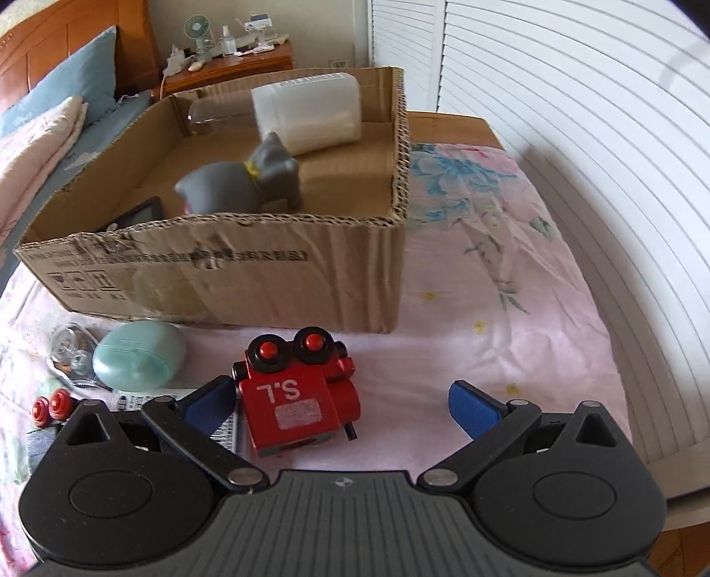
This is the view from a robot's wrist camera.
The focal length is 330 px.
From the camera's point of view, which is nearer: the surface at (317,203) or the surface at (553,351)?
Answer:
surface at (553,351)
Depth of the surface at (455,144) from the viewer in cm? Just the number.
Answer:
29.2
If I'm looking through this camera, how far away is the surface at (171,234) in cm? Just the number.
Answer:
11.9
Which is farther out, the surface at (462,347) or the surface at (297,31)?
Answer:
surface at (297,31)
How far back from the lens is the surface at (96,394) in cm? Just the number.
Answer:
16.1
